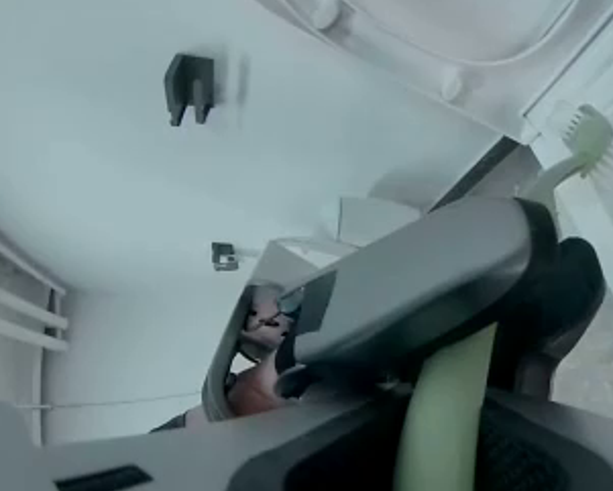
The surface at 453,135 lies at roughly 38.6 in from the camera.
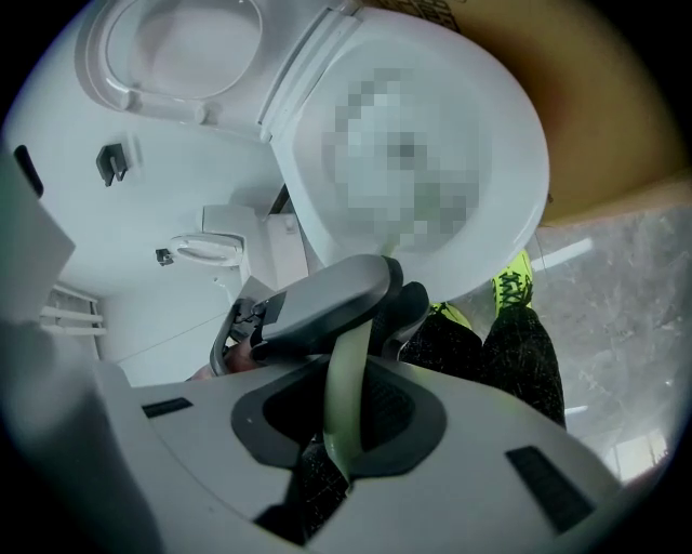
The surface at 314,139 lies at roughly 11.9 in from the camera.
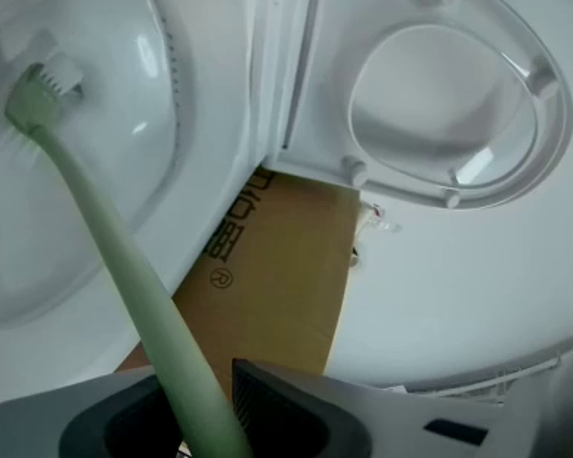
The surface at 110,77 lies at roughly 8.8 in from the camera.
